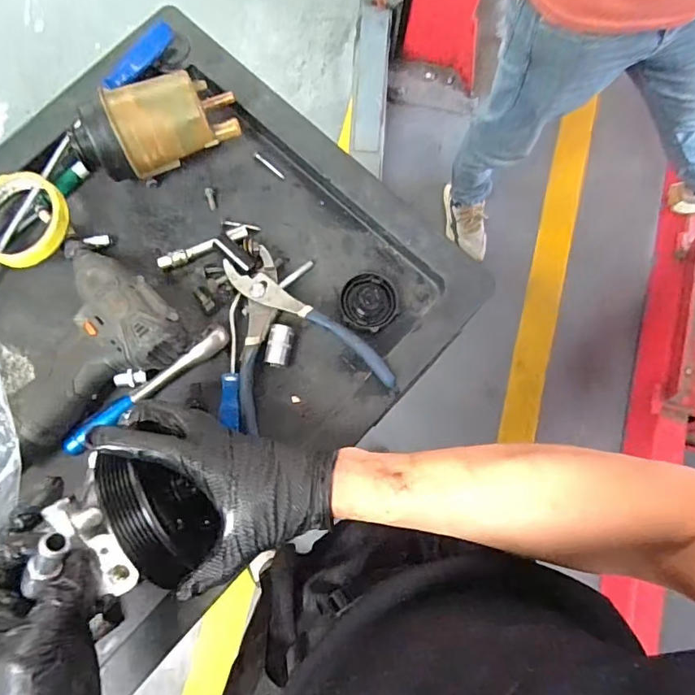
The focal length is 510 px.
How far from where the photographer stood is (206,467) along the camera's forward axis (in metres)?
0.36

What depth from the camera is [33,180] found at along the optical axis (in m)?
0.50

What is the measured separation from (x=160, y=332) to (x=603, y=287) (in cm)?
153.8

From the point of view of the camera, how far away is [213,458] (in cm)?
36.3

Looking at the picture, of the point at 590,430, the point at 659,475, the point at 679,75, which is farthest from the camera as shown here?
the point at 590,430

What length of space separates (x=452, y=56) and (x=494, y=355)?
92.1 centimetres

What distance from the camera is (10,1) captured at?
1.66m

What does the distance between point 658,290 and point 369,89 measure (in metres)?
0.99

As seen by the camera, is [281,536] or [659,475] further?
[281,536]

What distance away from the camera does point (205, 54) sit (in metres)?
0.54

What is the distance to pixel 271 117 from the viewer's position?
20.91 inches

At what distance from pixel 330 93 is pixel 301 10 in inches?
13.81

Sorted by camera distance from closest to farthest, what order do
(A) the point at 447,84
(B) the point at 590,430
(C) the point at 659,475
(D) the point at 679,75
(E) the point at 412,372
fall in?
(C) the point at 659,475, (E) the point at 412,372, (D) the point at 679,75, (B) the point at 590,430, (A) the point at 447,84

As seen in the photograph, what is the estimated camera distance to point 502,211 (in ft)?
5.47

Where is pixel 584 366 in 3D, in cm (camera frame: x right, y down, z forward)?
(69.1, 5.7, 150.5)

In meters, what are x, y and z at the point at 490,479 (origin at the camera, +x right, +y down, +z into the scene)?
(0.099, 0.092, 0.352)

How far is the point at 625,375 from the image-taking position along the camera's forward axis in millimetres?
1491

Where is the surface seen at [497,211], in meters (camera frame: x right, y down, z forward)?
(0.479, -0.434, 1.676)

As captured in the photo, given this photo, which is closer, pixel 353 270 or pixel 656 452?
pixel 353 270

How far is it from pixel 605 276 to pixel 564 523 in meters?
1.51

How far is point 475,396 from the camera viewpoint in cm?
146.1

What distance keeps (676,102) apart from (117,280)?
1.07m

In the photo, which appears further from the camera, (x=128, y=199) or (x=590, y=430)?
(x=590, y=430)
